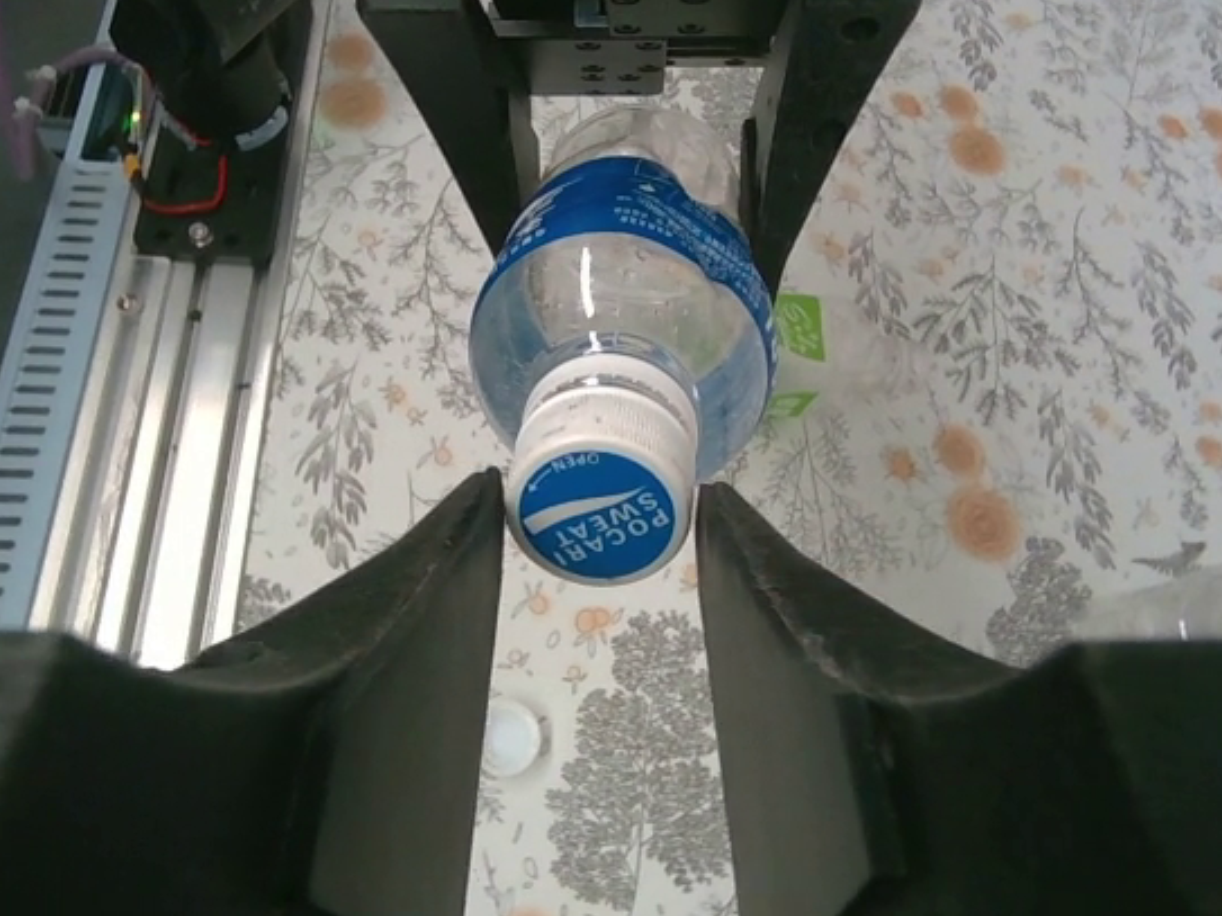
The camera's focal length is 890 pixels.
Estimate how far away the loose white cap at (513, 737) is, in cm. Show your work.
Real span ≈ 3.3 cm
Endpoints: (510, 776), (517, 700)
Apparent span = sqrt((517 - 510)^2 + (776 - 700)^2) = 76 px
Distance from the camera = focal length * real span / apparent span = 890 * 3.3 / 76 = 38.6 cm
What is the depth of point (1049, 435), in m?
0.508
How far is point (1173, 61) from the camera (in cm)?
65.9
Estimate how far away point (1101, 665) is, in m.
0.035
